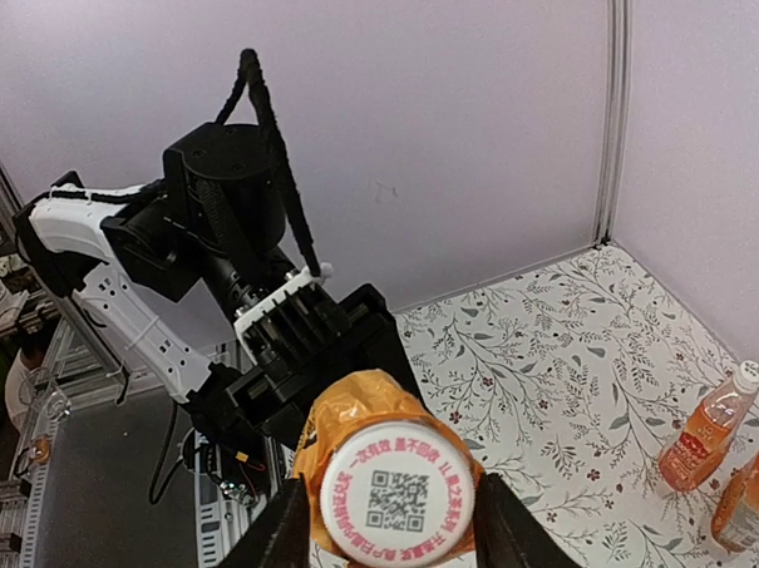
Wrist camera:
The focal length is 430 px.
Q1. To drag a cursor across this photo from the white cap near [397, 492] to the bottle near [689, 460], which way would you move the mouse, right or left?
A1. right

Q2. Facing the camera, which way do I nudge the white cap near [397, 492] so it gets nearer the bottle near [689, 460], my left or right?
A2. left

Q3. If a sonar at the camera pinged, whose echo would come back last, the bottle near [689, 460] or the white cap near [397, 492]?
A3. the bottle

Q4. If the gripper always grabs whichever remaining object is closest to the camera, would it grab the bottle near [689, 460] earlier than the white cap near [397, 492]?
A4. no

